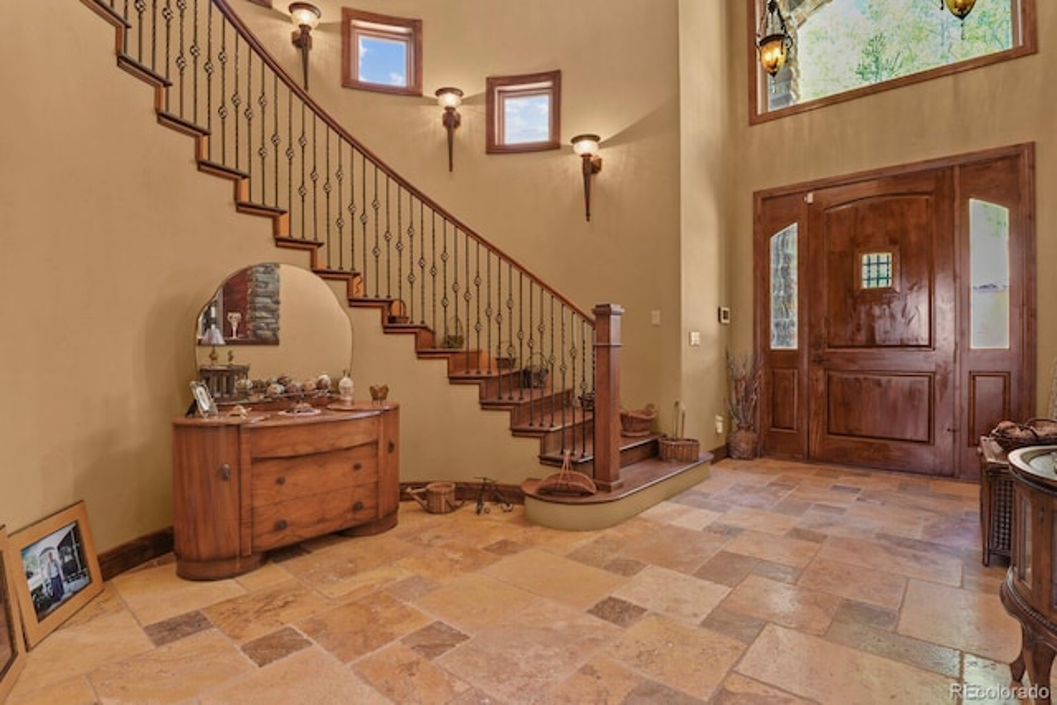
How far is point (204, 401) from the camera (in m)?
2.734
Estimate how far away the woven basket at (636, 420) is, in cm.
464.8
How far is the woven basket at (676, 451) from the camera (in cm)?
443.8
